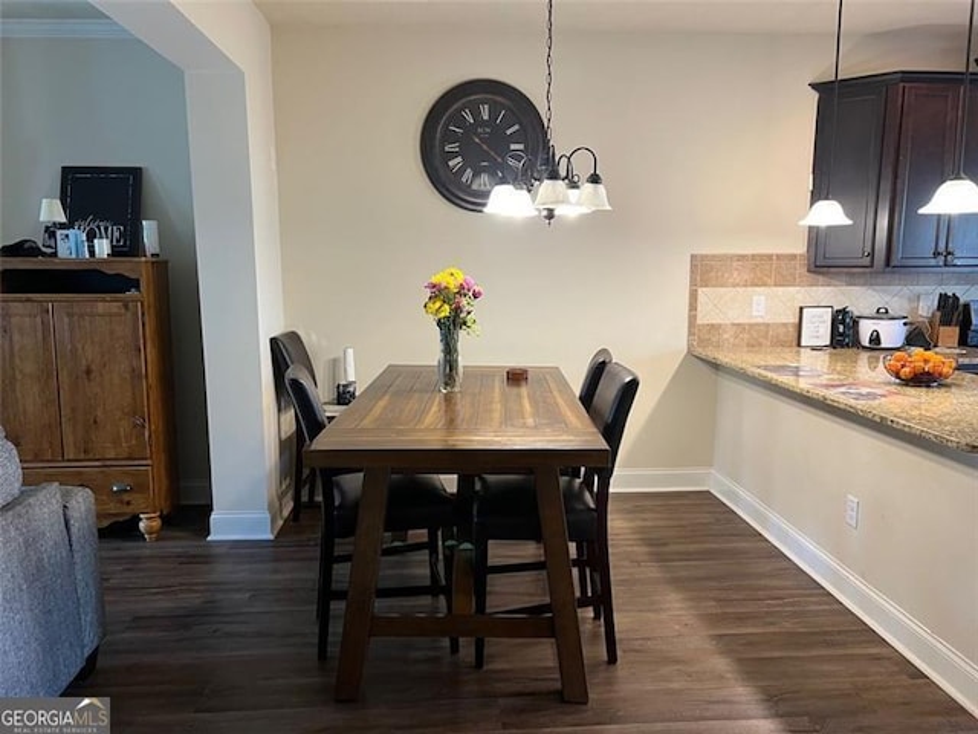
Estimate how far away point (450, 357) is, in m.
2.777
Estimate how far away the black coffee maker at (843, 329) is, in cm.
386.5
